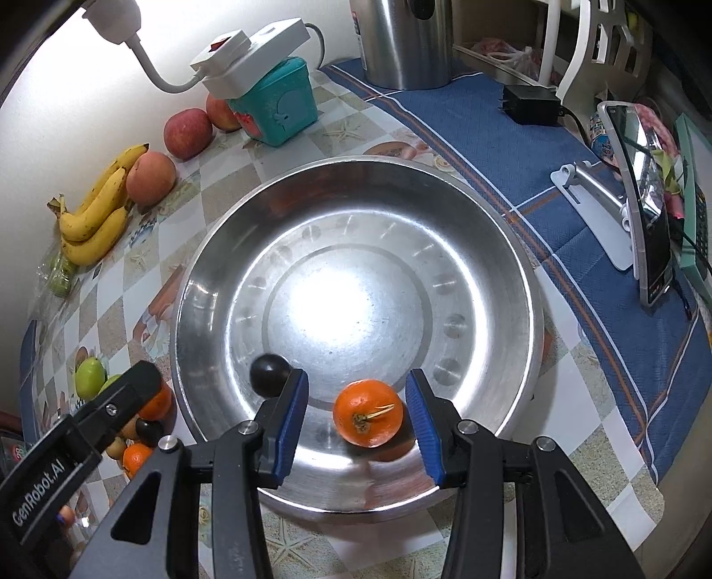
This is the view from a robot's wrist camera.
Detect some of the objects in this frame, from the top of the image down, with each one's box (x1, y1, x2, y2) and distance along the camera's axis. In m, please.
teal plastic box: [227, 57, 318, 147], 0.212 m
red apple: [206, 93, 241, 132], 0.255 m
red apple: [164, 108, 213, 160], 0.255 m
red apple: [126, 151, 177, 207], 0.234 m
large metal basin: [171, 156, 543, 523], 0.189 m
black round fruit: [249, 353, 292, 398], 0.151 m
black round fruit: [135, 418, 164, 448], 0.156 m

